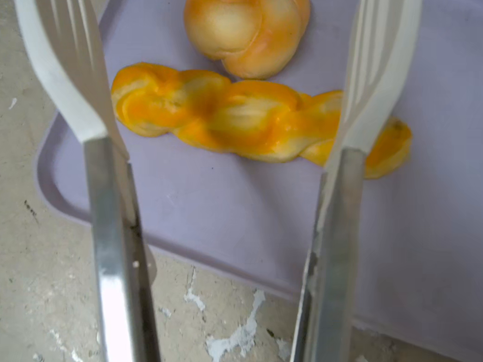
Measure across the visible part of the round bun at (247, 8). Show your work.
Physical size ≈ 8.6 cm
Endpoints: (184, 8), (309, 8)
Size in pixels = 309 - 184 = 125 px
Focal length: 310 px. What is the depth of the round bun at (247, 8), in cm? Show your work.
Distance from the camera = focal length × physical size / size in pixels = 310 × 8.6 / 125 = 21.3 cm
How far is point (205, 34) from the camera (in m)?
0.207
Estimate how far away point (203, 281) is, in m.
0.209
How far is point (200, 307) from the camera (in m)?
0.206
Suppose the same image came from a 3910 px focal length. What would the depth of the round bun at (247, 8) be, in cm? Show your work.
Distance from the camera = focal length × physical size / size in pixels = 3910 × 8.6 / 125 = 269.0 cm
